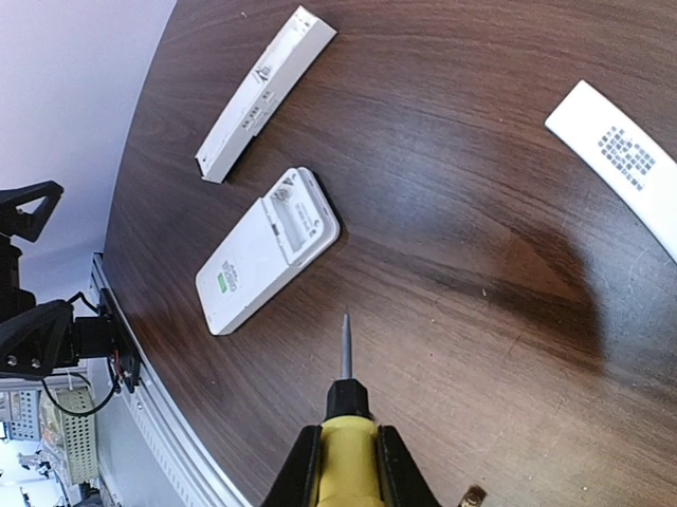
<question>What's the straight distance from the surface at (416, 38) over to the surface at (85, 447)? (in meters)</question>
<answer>0.956</answer>
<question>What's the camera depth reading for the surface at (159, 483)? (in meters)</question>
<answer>0.380</answer>
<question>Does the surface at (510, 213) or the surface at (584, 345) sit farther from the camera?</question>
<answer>surface at (510, 213)</answer>
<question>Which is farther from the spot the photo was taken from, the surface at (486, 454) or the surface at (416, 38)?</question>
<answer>surface at (416, 38)</answer>
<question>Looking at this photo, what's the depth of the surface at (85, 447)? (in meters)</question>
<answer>0.593</answer>
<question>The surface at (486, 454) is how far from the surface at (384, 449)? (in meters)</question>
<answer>0.104</answer>
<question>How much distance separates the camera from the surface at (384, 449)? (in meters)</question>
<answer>0.075</answer>
